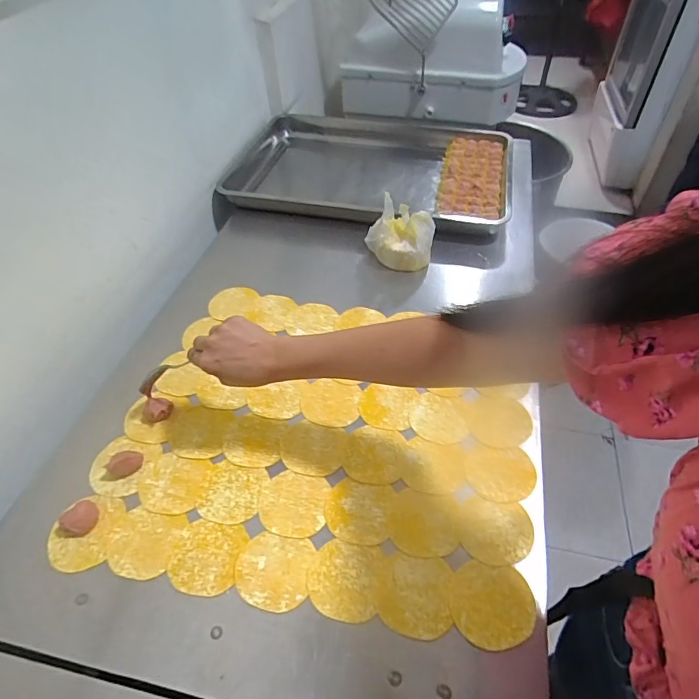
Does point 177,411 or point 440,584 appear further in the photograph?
point 177,411

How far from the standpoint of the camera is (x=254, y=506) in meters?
0.544

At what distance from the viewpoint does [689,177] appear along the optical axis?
126.5 cm

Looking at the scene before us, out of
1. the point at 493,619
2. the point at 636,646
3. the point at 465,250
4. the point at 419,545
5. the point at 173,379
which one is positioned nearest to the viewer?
the point at 636,646

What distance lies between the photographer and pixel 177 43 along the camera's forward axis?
828 millimetres

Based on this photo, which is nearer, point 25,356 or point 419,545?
point 419,545

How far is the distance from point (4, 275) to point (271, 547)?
1.554ft

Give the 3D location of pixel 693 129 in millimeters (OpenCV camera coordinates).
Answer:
(1352, -865, 1696)

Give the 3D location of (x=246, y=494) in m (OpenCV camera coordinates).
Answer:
(-0.121, 0.171, 0.554)

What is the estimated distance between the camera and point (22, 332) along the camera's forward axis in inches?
24.37

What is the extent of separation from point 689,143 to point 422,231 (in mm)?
1702

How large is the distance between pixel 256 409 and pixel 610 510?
42.11 inches

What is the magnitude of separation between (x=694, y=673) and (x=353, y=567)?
0.322 metres

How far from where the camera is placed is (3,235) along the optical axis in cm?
59.0

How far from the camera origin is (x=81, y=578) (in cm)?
50.3

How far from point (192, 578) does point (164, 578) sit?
0.097 feet

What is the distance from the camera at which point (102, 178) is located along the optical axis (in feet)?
2.278

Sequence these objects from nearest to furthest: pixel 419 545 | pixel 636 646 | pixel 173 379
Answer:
pixel 636 646
pixel 419 545
pixel 173 379

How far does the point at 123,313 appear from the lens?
2.414ft

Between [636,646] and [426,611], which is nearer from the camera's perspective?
[636,646]

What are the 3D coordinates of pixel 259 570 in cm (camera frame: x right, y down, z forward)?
(-9.4, 23.4, 49.6)

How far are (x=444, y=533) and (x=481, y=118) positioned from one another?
3.846 feet

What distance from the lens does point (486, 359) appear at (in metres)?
0.374
